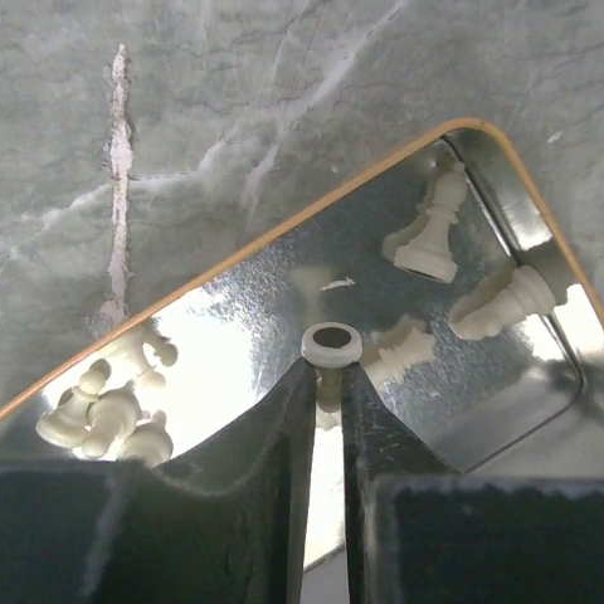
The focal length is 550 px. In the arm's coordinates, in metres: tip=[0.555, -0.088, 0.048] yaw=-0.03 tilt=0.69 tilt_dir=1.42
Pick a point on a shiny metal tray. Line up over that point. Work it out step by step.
Shiny metal tray: at (521, 403)
Where the gripper would land: (324, 334)
Offset right in the picture ≈ 0.072 m
Offset up in the picture ≈ -0.028 m
Picture right, in the arm's axes = (cos(yaw), sin(yaw)) = (cos(-0.03), sin(-0.03)) = (1.000, -0.030)
Picture up, in the arm's axes = (-sin(yaw), cos(yaw)) = (0.030, 1.000)
Move = offset right × picture right + offset up × picture up = 0.072 × (1.000, -0.030) + (-0.028) × (0.030, 1.000) = (0.071, -0.030) m
Target = tip + move = (0.555, -0.088) + (0.071, -0.030) = (0.626, -0.118) m
Length of the move = √(0.071² + (-0.030)²) = 0.077 m
Lined up already (within 0.02 m)? 0.077 ≥ 0.02, so no
